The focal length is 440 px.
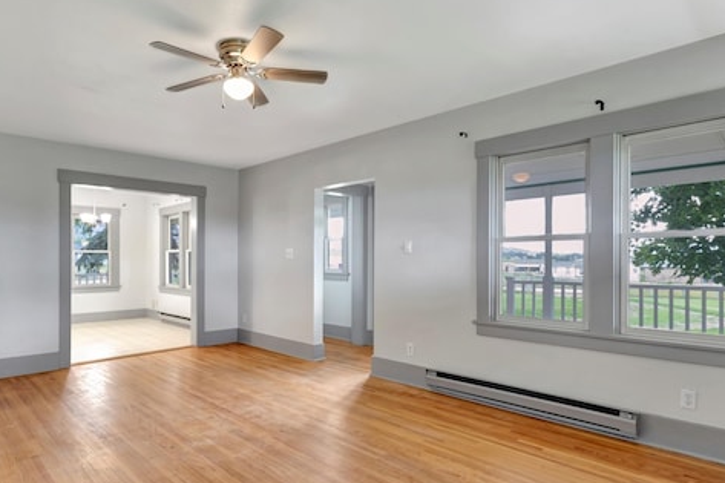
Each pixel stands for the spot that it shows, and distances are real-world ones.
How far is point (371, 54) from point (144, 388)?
3.67 m

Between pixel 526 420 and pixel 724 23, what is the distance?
2923mm

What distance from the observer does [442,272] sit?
14.1ft

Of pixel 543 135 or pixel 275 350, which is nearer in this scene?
pixel 543 135

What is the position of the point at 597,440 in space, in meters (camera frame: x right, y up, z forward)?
(1.63, -1.41, 3.27)

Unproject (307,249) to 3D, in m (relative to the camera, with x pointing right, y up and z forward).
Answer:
(-0.74, -0.11, 5.67)

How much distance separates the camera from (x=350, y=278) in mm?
6870

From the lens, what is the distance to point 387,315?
4.70 meters

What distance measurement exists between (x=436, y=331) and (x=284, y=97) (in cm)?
258

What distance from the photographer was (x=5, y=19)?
2375mm

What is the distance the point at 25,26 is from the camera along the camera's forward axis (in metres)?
2.47

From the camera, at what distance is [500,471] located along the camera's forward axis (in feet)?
9.00

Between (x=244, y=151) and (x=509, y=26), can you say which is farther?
(x=244, y=151)

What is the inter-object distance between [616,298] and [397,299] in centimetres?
191

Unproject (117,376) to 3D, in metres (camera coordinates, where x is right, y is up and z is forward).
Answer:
(-2.68, -1.47, 4.50)

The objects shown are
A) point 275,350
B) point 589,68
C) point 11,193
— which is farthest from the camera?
point 275,350

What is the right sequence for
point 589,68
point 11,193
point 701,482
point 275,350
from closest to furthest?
1. point 701,482
2. point 589,68
3. point 11,193
4. point 275,350

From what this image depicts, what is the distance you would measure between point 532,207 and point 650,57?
1.28 meters

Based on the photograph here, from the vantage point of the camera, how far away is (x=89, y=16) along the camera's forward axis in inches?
94.4

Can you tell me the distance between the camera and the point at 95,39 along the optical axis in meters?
2.64

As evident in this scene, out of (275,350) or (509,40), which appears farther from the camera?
(275,350)

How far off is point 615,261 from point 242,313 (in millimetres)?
4881

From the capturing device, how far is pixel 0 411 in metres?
3.35
